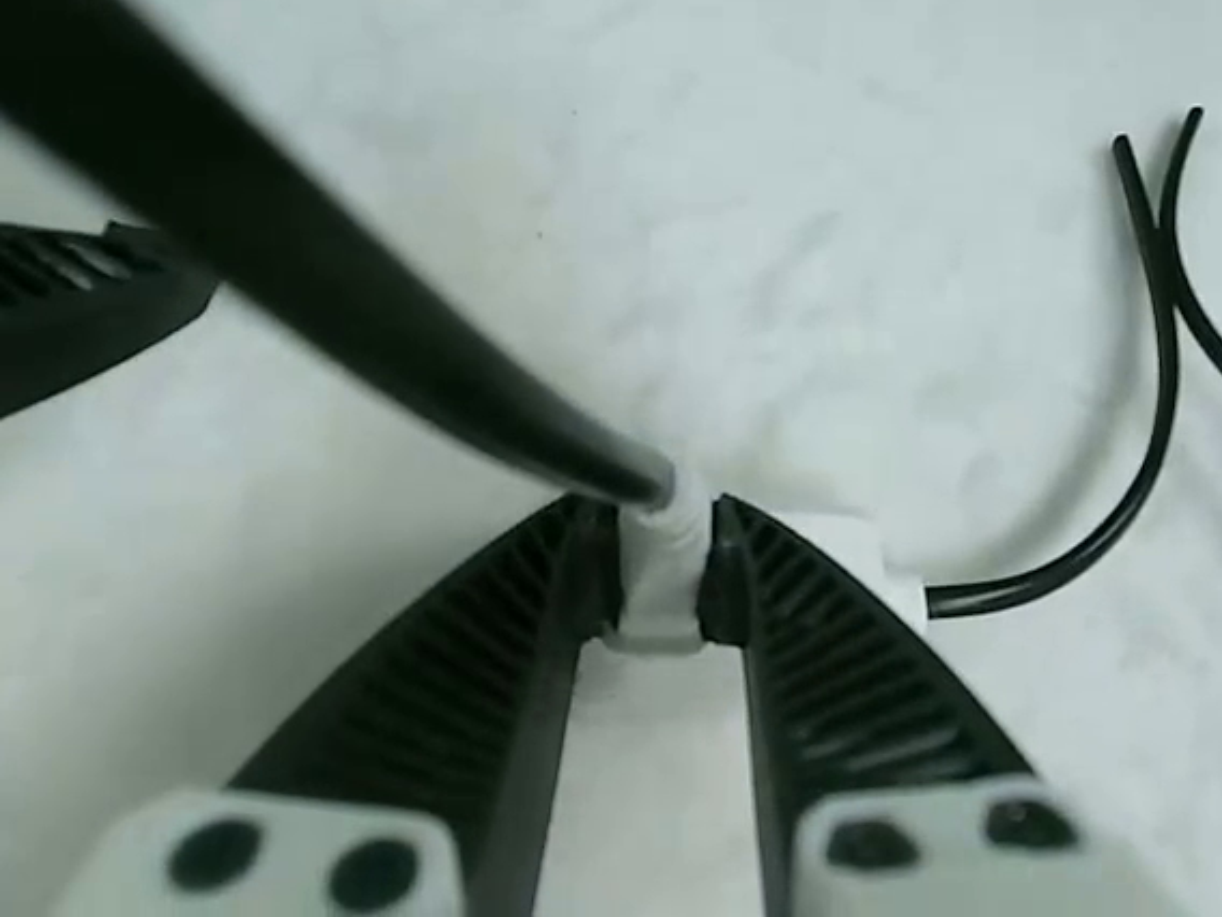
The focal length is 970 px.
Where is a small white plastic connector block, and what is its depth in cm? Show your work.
Pixel: (668, 541)
Edges: (620, 557), (704, 564)
Apparent size = sqrt((704 - 620)**2 + (564 - 557)**2) = 84 px
Real size ~ 1.1 cm
Depth = focal length * real size / apparent size = 970 * 1.1 / 84 = 12.7 cm
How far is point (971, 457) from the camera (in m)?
0.18
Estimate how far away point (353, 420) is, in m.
0.17
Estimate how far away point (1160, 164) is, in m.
0.22
